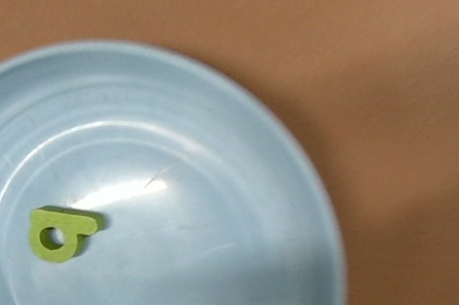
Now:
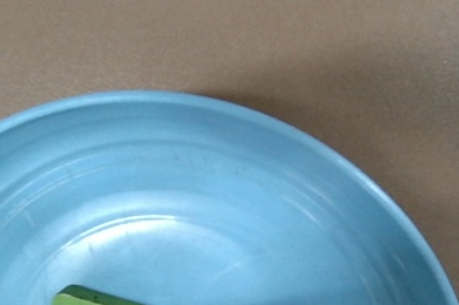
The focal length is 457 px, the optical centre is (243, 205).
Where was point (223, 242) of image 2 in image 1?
[150, 156]
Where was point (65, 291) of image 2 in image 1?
[38, 208]
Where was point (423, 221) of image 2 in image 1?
[297, 121]
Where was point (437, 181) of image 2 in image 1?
[302, 89]
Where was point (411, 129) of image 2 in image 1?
[276, 52]
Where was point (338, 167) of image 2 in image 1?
[206, 75]
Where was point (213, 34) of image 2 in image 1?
[122, 5]
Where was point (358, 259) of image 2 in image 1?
[246, 152]
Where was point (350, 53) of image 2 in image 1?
[222, 3]
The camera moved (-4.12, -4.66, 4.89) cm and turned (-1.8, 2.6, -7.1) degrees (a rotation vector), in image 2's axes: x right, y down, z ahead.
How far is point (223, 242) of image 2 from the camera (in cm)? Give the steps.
In image 1: (150, 156)
Lens distortion: small
With the camera's turn undone = (150, 156) rotated by (1.8, -2.6, 7.1) degrees = (136, 128)
Parallax in y = 128 − 242 = -114 px
Pixels from centre = 128 − 205 = -77 px
Depth = (focal length × move down − pixels from centre × move ahead) ÷ parallax = (457 × (-4.66) − (-77) × 4.89) ÷ (-114) = (-2129.62 − (-376.53)) ÷ (-114) = -1753.09 ÷ (-114) = 15.4 cm
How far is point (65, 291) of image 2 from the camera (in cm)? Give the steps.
In image 1: (38, 208)
Lens distortion: small
With the camera's turn undone = (38, 208) rotated by (1.8, -2.6, 7.1) degrees = (14, 166)
Parallax in y = 166 − 291 = -125 px
Pixels from centre = 166 − 205 = -39 px
Depth = (focal length × move down − pixels from centre × move ahead) ÷ parallax = (457 × (-4.66) − (-39) × 4.89) ÷ (-125) = (-2129.62 − (-190.71)) ÷ (-125) = -1938.91 ÷ (-125) = 15.5 cm
